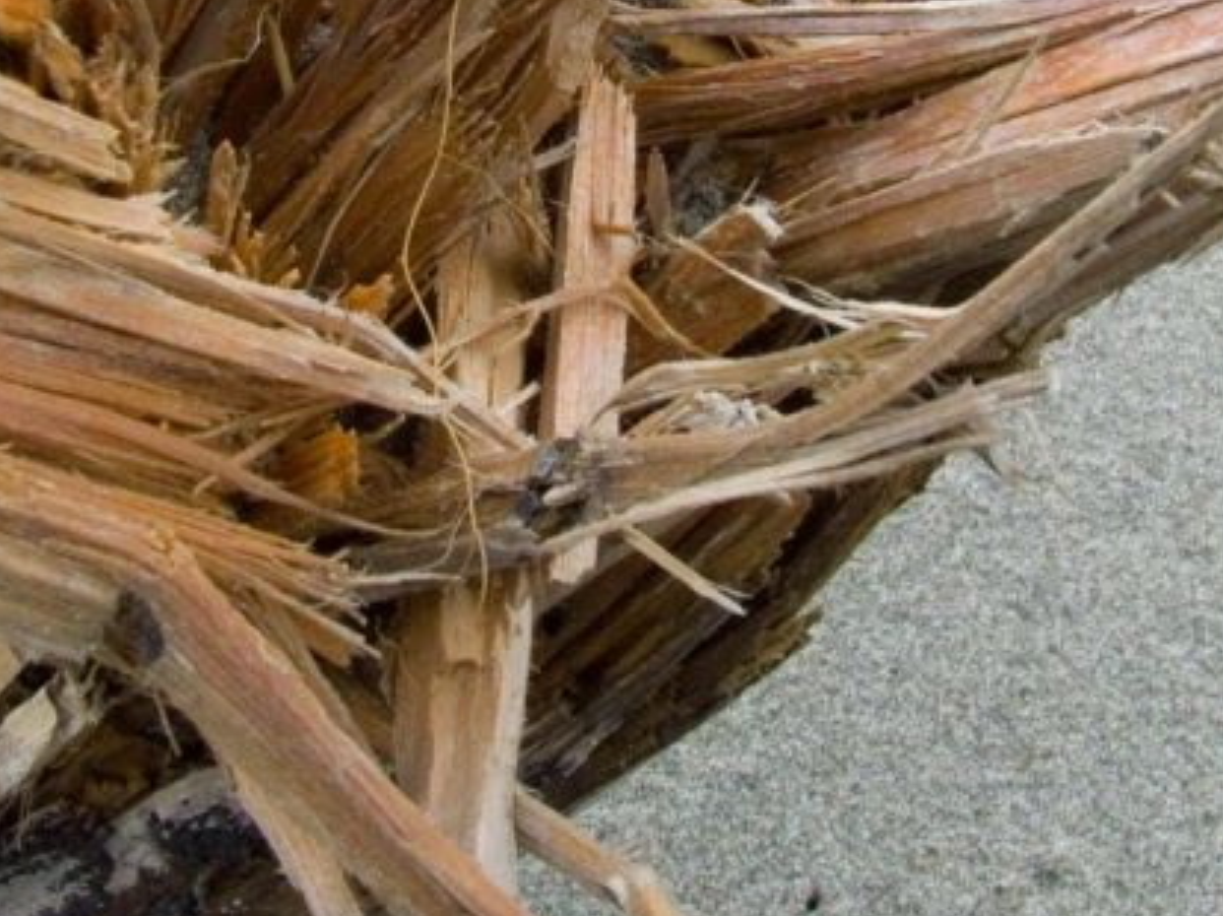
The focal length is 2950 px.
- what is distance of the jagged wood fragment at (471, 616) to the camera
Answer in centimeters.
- 89.2 cm.
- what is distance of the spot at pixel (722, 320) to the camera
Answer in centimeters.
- 94.6 cm.
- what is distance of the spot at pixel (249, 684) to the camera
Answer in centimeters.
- 82.3 cm.
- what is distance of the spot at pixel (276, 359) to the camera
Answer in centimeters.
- 84.5 cm.
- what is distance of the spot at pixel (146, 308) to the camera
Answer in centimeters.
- 83.3 cm.
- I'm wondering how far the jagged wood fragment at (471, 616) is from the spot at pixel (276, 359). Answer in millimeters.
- roughly 109 mm
